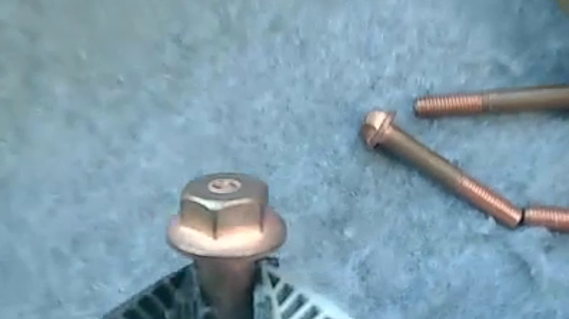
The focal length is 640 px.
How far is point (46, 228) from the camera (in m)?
0.311
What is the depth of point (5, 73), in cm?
32.2
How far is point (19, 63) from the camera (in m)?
0.321
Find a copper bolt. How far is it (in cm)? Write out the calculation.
Pixel: (381, 130)
Edges: (365, 121), (522, 212)
Apparent size = √((522 - 365)² + (212 - 121)²) = 181 px
True size ≈ 7.4 cm
Depth = focal length × true size / apparent size = 640 × 7.4 / 181 = 26.2 cm
